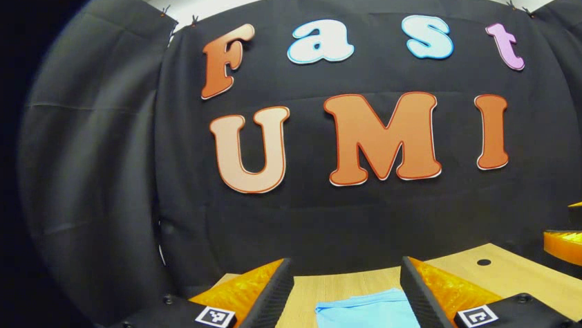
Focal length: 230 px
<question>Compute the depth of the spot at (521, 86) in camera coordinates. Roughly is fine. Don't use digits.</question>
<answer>fifty-two centimetres</answer>
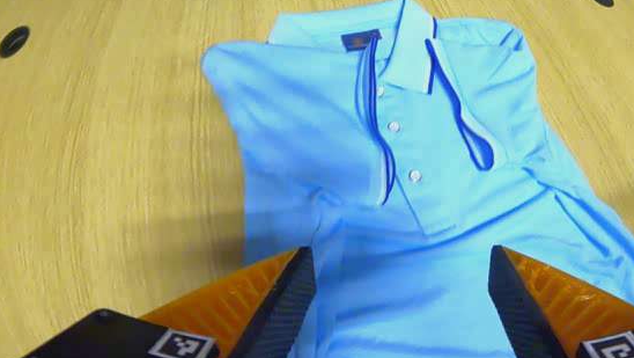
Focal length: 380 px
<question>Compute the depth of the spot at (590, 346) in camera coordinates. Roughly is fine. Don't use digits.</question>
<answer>seven centimetres</answer>
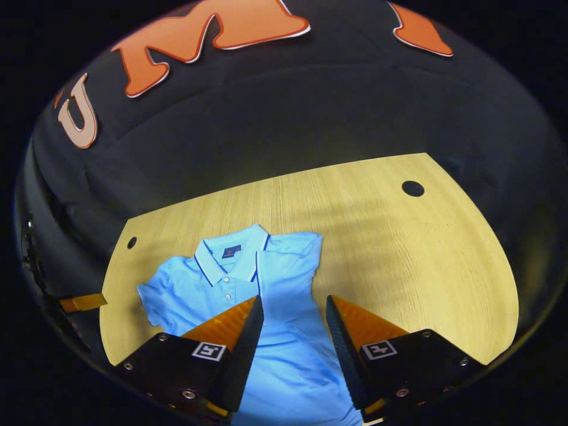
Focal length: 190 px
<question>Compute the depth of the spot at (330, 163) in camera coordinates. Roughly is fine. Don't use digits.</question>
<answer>forty-six centimetres</answer>
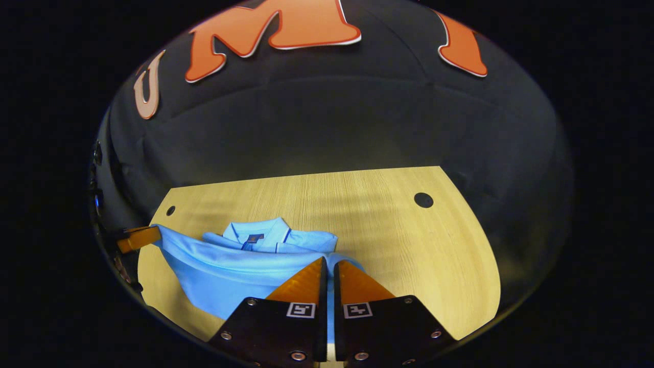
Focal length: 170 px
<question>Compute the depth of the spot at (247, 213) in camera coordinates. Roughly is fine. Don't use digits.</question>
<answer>thirty-seven centimetres</answer>
